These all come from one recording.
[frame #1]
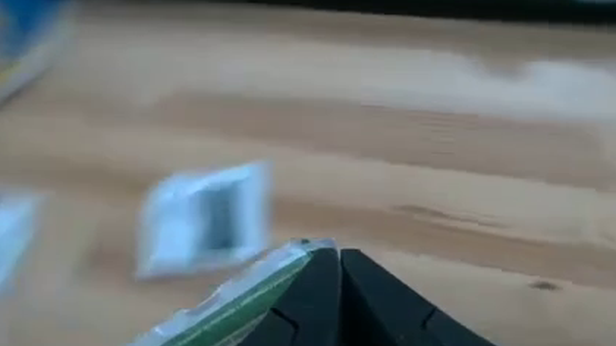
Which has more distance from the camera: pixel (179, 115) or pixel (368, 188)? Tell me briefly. The farther one is pixel (179, 115).
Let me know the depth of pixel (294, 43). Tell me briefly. I'd estimate 28.6 cm.
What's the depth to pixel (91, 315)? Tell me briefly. 22.1 cm, roughly.
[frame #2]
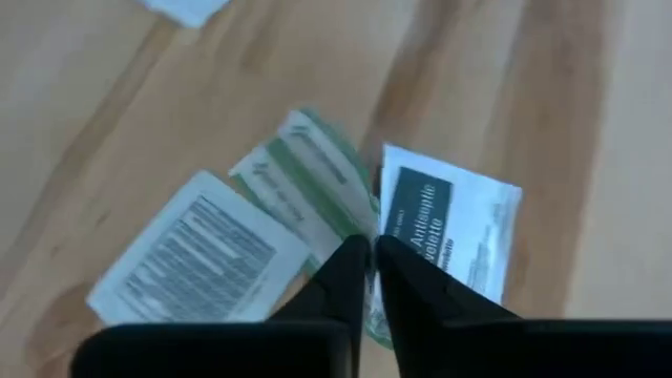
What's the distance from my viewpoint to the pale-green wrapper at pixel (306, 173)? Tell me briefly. The depth is 12.6 cm.
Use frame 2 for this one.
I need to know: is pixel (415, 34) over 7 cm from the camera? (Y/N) Y
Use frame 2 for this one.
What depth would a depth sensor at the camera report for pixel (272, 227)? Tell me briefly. That's 12.0 cm.
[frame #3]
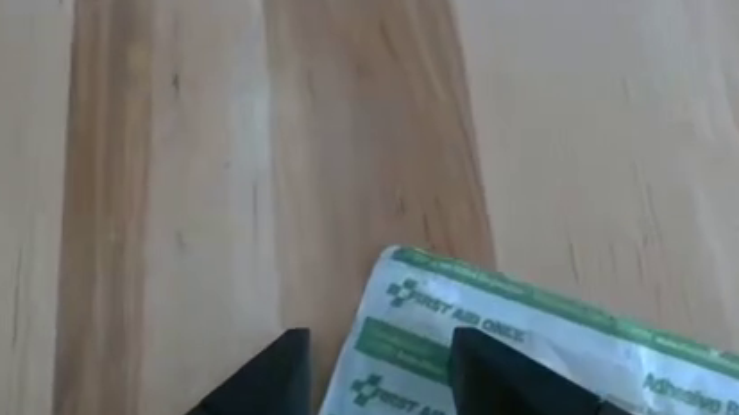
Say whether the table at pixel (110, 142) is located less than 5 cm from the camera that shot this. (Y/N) N
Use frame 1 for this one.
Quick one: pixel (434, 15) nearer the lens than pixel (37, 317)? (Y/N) N
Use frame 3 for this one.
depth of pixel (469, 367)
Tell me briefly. The depth is 9.4 cm.
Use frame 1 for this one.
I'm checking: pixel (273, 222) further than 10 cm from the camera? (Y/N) Y
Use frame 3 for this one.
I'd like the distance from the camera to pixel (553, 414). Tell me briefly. It's roughly 7.0 cm from the lens.
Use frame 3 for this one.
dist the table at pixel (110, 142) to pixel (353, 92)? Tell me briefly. About 4.7 cm, straight-line.
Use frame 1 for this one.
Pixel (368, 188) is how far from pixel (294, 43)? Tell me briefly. Straight line: 10.6 cm.
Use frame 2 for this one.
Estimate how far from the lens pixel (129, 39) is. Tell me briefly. Roughly 13.6 cm from the viewpoint.
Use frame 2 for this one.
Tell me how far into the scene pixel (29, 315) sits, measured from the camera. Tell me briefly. Depth: 10.8 cm.
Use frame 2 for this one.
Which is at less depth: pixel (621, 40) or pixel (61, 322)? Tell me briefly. Pretty sure it's pixel (61, 322).
